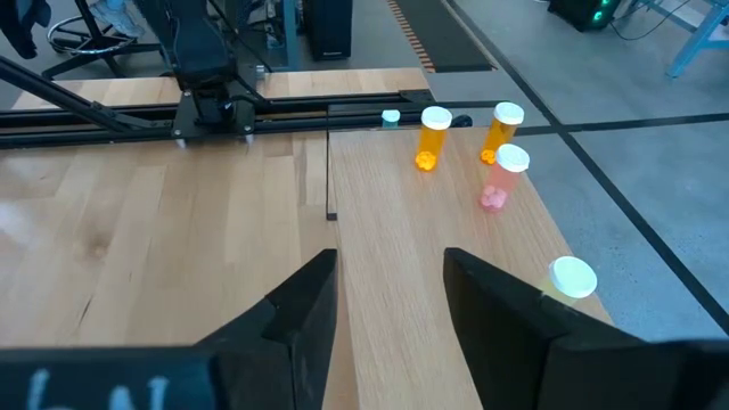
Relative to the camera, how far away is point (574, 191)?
170.4 centimetres

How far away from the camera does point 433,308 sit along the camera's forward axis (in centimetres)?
26.7

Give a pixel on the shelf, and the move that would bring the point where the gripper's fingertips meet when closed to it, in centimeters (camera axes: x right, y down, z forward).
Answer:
(456, 229), offset (7.0, 0.6, 20.6)

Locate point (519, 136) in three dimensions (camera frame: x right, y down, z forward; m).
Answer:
(0.856, -0.357, 1.975)

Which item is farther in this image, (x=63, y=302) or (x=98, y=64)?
(x=98, y=64)

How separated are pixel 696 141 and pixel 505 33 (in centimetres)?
148.3

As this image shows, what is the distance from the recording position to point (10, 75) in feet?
1.584

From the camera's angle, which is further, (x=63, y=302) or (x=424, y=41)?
(x=424, y=41)

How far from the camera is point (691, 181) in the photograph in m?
1.806

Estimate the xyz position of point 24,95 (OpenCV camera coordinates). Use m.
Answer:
(-0.605, -0.190, 0.643)

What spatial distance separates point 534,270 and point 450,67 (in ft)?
7.548

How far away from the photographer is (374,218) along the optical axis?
32.0 cm

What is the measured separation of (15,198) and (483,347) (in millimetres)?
657

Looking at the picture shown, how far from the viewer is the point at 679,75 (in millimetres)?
2540

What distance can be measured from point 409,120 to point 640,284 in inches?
51.75

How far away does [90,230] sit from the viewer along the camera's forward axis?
470 millimetres

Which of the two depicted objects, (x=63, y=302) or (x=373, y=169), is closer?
(x=373, y=169)

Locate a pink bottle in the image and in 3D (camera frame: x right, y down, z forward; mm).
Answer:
(501, 179), at (117, -19, 307)

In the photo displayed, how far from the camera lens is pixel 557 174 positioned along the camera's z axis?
1.778 metres
